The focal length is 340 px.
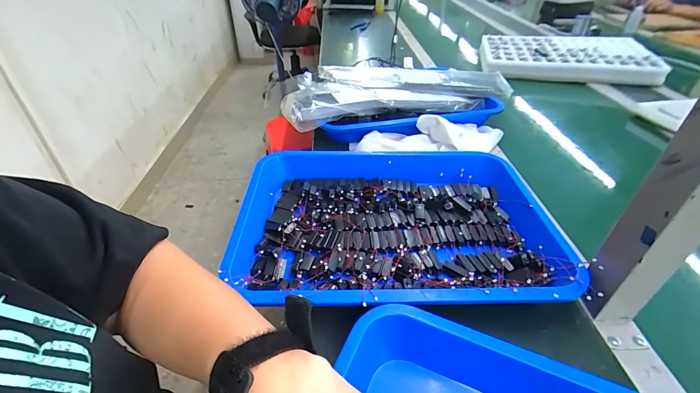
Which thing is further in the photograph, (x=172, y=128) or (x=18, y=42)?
(x=172, y=128)

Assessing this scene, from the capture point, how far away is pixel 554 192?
2.209ft

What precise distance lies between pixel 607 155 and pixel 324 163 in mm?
669

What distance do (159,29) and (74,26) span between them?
1.981ft

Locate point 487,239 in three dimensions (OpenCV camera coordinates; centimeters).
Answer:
(17.1, 5.3, 42.5)

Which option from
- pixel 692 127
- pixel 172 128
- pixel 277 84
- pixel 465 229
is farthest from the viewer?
pixel 277 84

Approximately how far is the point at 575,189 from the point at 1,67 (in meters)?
1.454

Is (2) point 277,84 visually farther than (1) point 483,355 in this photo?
Yes

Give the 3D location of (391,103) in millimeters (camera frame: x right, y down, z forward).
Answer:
(76, -169, 622)

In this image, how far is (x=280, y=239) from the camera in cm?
41.5

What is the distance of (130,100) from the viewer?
1490 millimetres

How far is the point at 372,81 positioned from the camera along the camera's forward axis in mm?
644

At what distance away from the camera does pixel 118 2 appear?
1438 mm

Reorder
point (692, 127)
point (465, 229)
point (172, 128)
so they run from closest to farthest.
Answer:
point (692, 127)
point (465, 229)
point (172, 128)

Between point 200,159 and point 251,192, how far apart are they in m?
1.539

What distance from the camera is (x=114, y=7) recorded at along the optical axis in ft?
4.639

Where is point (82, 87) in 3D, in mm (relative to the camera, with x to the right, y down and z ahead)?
(-943, -383, 1204)

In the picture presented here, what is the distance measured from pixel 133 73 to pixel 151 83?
0.168 m

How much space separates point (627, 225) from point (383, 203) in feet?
0.833

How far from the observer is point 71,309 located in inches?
8.28

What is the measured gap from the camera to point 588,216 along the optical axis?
672 millimetres

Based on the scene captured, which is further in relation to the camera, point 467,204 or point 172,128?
point 172,128

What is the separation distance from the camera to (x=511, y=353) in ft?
0.905
